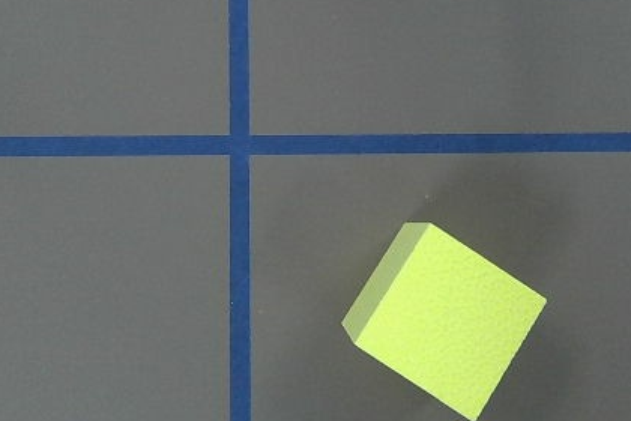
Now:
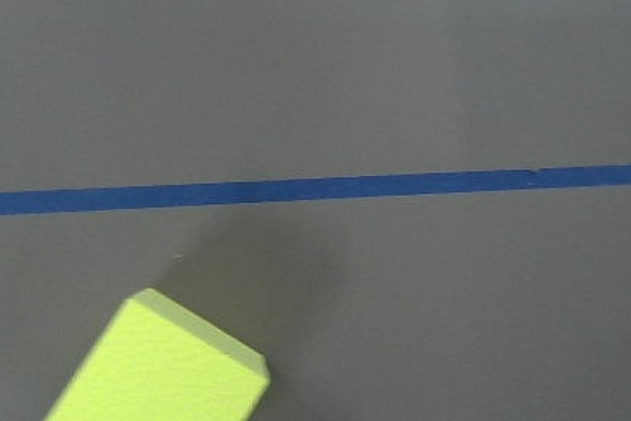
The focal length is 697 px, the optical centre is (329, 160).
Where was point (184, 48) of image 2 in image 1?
[435, 14]
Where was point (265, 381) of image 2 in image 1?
[543, 300]
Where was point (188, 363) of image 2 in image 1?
[481, 280]
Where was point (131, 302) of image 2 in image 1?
[428, 227]
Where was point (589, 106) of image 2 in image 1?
out of view
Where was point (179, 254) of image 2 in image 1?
[429, 195]
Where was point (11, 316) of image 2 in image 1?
[289, 242]
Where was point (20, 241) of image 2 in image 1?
[296, 178]
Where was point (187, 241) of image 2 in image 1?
[436, 184]
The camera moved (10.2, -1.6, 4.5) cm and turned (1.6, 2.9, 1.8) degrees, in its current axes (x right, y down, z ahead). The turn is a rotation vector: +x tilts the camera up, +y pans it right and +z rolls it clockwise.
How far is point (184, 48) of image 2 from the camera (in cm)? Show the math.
In image 1: (435, 14)
Lens distortion: small
Without the rotation = (435, 14) rotated by (-1.6, -2.9, -1.8) degrees = (394, 32)
Disparity in x = 394 - 184 = 210 px
Pixels from centre = 394 - 329 = 65 px
Depth = (focal length × move right - pixels from centre × move ahead) / disparity = (697 × 10.2 - 65 × 4.5) / 210 = (7109.4 - 292.5) / 210 = 6816.9 / 210 = 32.5 cm
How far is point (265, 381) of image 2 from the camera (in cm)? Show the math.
In image 1: (543, 300)
Lens distortion: small
Without the rotation = (543, 300) rotated by (-1.6, -2.9, -1.8) degrees = (511, 312)
Disparity in x = 511 - 265 = 246 px
Pixels from centre = 511 - 329 = 182 px
Depth = (focal length × move right - pixels from centre × move ahead) / disparity = (697 × 10.2 - 182 × 4.5) / 246 = (7109.4 - 819) / 246 = 6290.4 / 246 = 25.6 cm
